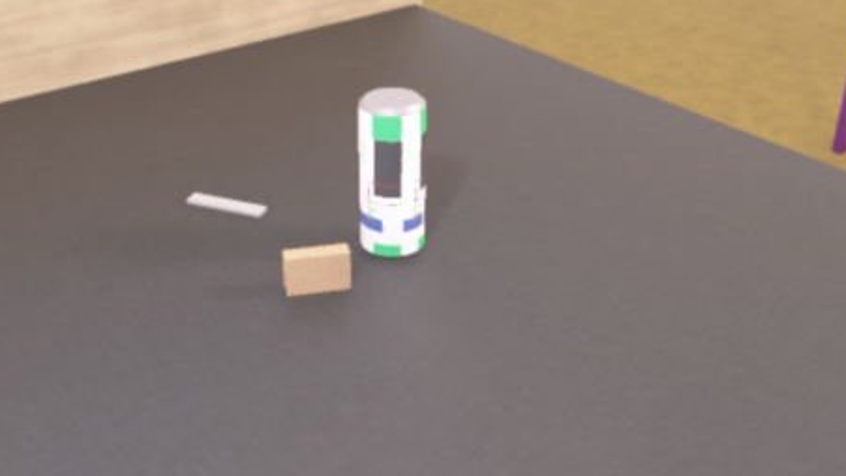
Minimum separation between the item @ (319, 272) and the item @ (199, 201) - 125 millimeters
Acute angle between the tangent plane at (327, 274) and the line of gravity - 0 deg
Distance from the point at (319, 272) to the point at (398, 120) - 133 millimeters
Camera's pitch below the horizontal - 29 deg
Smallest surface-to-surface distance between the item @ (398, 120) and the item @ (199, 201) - 103 millimeters
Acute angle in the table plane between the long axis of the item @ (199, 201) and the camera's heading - 70 deg
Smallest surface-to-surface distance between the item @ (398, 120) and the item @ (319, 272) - 41 millimeters
